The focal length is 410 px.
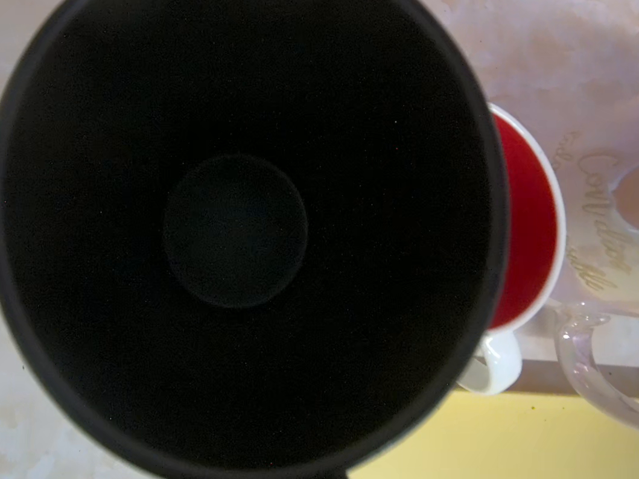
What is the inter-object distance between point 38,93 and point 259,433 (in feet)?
0.222

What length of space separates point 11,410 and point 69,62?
7.08 inches

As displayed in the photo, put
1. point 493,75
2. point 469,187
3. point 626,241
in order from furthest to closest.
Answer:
point 493,75 > point 626,241 > point 469,187

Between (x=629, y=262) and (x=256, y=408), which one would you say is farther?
(x=629, y=262)

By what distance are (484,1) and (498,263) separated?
0.261 m

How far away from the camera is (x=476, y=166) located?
77 mm

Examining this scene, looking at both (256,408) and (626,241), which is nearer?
(256,408)

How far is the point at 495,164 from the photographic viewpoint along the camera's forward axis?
75mm

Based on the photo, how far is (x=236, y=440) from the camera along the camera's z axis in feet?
0.233

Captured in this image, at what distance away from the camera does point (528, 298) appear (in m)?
0.165

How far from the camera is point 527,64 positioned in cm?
27.7

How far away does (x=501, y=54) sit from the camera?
271 mm

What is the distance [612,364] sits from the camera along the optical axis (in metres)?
0.272

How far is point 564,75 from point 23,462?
0.368 m

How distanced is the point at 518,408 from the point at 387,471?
79mm

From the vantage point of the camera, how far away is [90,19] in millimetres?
63

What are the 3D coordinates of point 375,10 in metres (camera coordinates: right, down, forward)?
(0.010, -0.041, 0.077)

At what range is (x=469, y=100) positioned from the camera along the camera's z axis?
0.075 m

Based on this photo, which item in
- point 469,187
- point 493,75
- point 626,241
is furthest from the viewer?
point 493,75

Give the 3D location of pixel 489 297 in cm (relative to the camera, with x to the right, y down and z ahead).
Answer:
(2.7, 0.8, 7.3)

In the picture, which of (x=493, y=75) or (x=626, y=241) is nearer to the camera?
(x=626, y=241)

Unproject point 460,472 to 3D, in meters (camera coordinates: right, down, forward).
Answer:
(0.069, 0.110, 0.234)

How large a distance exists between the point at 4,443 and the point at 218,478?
180 millimetres
